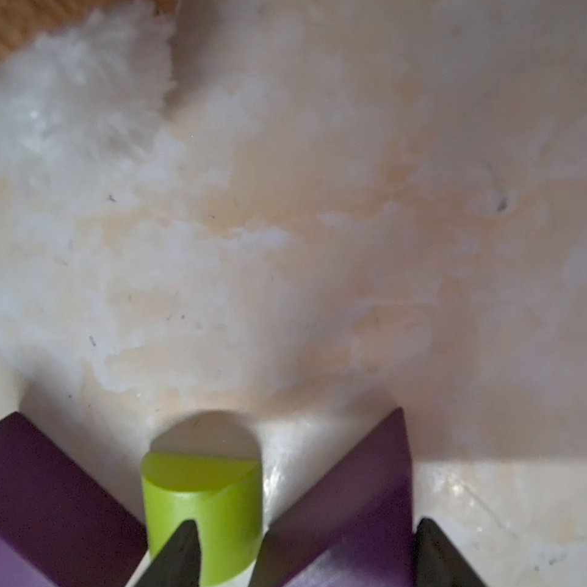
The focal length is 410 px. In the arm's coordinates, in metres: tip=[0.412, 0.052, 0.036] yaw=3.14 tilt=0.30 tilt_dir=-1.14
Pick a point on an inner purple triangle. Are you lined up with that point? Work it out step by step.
Inner purple triangle: at (26, 526)
Where the gripper would land: (300, 543)
Offset right in the picture ~ -0.075 m
Offset up in the picture ~ -0.005 m, ignoring height (the point only appears above the landing spot because of the viewpoint)
Picture right, in the arm's axes = (cos(yaw), sin(yaw)) = (cos(3.14), sin(3.14)) = (-1.000, 0.002)
Picture up, in the arm's axes = (-sin(yaw), cos(yaw)) = (-0.002, -1.000)
Move = offset right * picture right + offset up * picture up = -0.075 * (-1.000, 0.002) + (-0.005) * (-0.002, -1.000) = (0.075, 0.005) m
New position = tip + move = (0.412, 0.052) + (0.075, 0.005) = (0.487, 0.057) m
Length of the move = sqrt(0.075**2 + 0.005**2) = 0.075 m
Lined up (within 0.02 m)? 0.075 >= 0.02, so no
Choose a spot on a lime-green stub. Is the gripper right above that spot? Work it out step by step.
Lime-green stub: at (202, 513)
Where the gripper would land: (300, 543)
Offset right in the picture ~ -0.027 m
Offset up in the picture ~ 0.000 m
Picture right, in the arm's axes = (cos(yaw), sin(yaw)) = (cos(3.14), sin(3.14)) = (-1.000, 0.002)
Picture up, in the arm's axes = (-sin(yaw), cos(yaw)) = (-0.002, -1.000)
Move = offset right * picture right + offset up * picture up = -0.027 * (-1.000, 0.002) + 0.000 * (-0.002, -1.000) = (0.027, 0.000) m
New position = tip + move = (0.412, 0.052) + (0.027, 0.000) = (0.439, 0.052) m
Length of the move = sqrt(0.027**2 + 0.000**2) = 0.027 m
Lined up (within 0.02 m)? 0.027 >= 0.02, so no
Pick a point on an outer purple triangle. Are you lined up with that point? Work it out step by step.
Outer purple triangle: at (343, 558)
Where the gripper would land: (300, 543)
Offset right in the picture ~ 0.010 m
Offset up in the picture ~ 0.002 m
Picture right, in the arm's axes = (cos(yaw), sin(yaw)) = (cos(3.14), sin(3.14)) = (-1.000, 0.002)
Picture up, in the arm's axes = (-sin(yaw), cos(yaw)) = (-0.002, -1.000)
Move = offset right * picture right + offset up * picture up = 0.010 * (-1.000, 0.002) + 0.002 * (-0.002, -1.000) = (-0.010, -0.002) m
New position = tip + move = (0.412, 0.052) + (-0.010, -0.002) = (0.402, 0.050) m
Length of the move = sqrt((-0.010)**2 + (-0.002)**2) = 0.010 m
Lined up (within 0.02 m)? 0.010 < 0.02, so yes
